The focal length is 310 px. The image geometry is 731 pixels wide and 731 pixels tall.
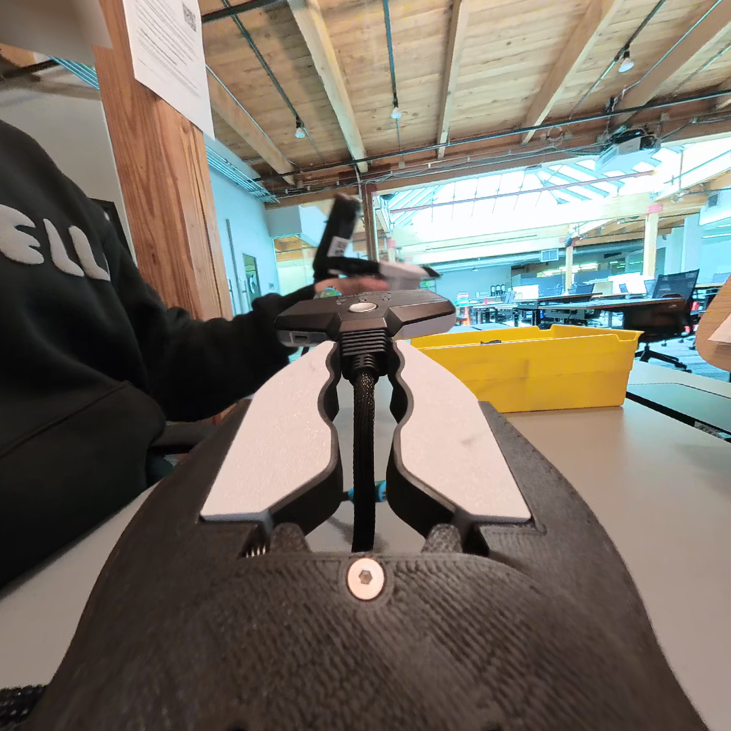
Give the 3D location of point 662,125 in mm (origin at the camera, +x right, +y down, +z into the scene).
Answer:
(4127, -3338, 4265)

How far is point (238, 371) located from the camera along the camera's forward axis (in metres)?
0.46

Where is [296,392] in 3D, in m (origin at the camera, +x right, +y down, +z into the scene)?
(-0.022, 0.008, 0.097)

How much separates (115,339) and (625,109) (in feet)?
19.03

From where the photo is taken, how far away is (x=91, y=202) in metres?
0.36

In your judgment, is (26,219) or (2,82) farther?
(2,82)

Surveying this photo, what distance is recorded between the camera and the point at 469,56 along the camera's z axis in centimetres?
325.2

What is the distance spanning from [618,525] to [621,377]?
278mm

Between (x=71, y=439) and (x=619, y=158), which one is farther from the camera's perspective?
(x=619, y=158)

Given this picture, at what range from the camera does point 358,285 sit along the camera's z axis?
1.332ft

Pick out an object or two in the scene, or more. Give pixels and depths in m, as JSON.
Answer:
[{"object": "dark sweatshirt", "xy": [59, 316], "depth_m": 0.271}, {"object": "yellow bin", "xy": [526, 367], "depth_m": 0.413}, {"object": "black HDMI switch", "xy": [366, 314], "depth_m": 0.154}]

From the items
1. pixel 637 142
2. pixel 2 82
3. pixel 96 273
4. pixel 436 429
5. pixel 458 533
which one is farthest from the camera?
pixel 637 142

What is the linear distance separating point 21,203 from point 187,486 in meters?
0.36

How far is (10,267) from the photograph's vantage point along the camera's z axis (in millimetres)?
238

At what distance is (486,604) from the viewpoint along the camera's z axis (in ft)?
0.15

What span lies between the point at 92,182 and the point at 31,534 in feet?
13.04

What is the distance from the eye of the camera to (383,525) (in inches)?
9.09

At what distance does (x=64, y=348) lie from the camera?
278mm
